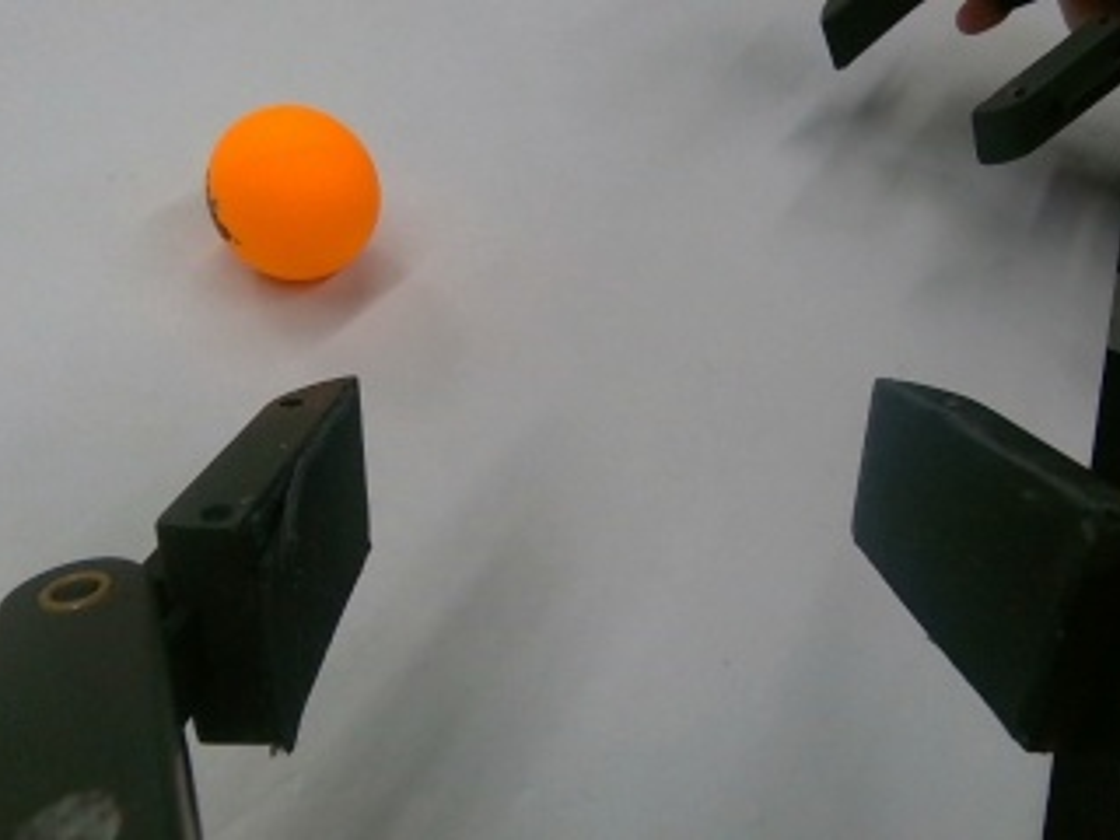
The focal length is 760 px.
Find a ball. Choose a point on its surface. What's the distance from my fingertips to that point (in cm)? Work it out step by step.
Where the fingertips would meet: at (603, 434), depth: about 11.2 cm
Ball: at (292, 194), depth: about 17.0 cm
Forward = object depth - fingertip depth = 17.0 - 11.2 = 5.8 cm
Right of the fingertips: about -6.5 cm
Down from the fingertips: about -5.3 cm
Straight-line distance = sqrt(forward^2 + right^2 + down^2) = sqrt(5.8^2 + (-6.5)^2 + (-5.3)^2) = 10.2 cm
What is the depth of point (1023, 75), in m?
0.213
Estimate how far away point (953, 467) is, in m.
0.084
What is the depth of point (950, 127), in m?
0.309
